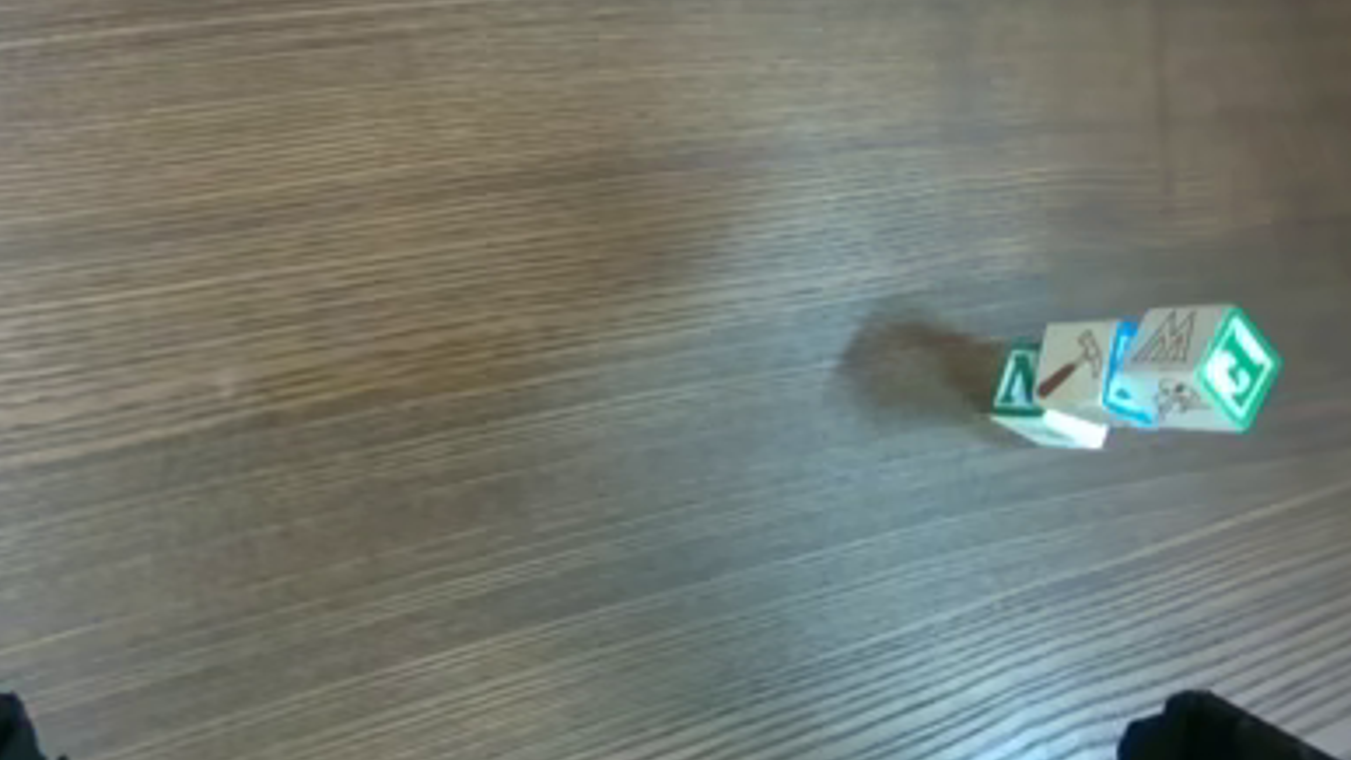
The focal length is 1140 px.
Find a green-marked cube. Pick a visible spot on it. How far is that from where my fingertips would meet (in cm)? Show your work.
Where the fingertips would meet: pixel (589, 754), depth ≈ 9.5 cm
Green-marked cube: pixel (1202, 369), depth ≈ 33.8 cm
Ahead = object depth − fingertip depth = 33.8 − 9.5 = 24.3 cm
Right of the fingertips ≈ 18.1 cm
Down from the fingertips ≈ -2.9 cm
Total distance = √(ahead² + right² + down²) = √(24.3² + 18.1² + (-2.9)²) = 30.4 cm
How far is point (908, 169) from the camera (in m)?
0.406
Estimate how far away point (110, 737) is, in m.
0.300
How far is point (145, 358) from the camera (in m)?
0.304
